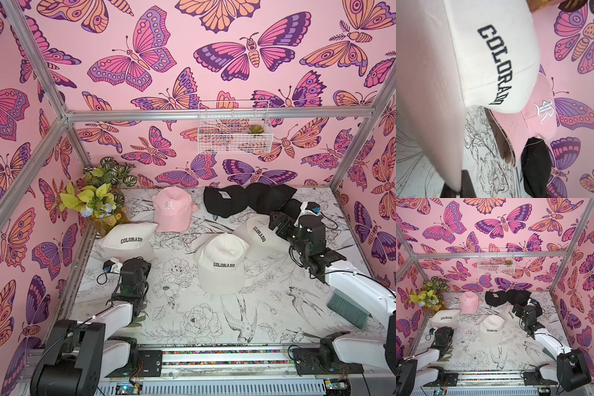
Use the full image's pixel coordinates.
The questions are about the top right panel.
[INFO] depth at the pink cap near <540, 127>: 31.9 cm
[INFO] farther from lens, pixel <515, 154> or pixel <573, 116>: pixel <573, 116>
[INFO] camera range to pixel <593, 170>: 61.2 cm
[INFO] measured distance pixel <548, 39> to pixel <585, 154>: 41.5 cm
